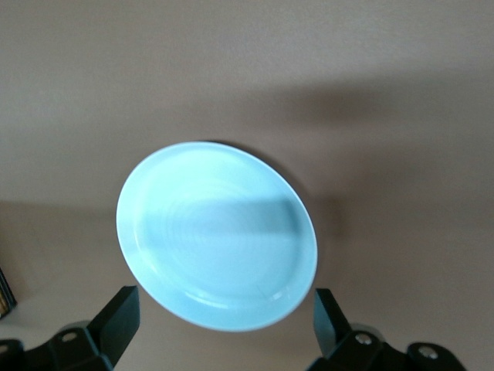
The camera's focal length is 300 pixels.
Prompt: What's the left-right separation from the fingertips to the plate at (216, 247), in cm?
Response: 1.9 cm left

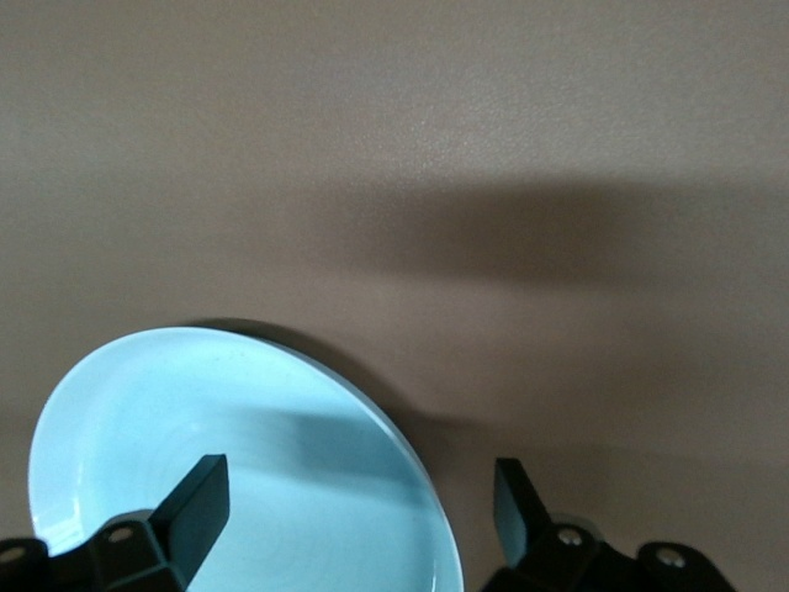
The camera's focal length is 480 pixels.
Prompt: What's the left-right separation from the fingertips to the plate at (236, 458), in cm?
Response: 5.4 cm left

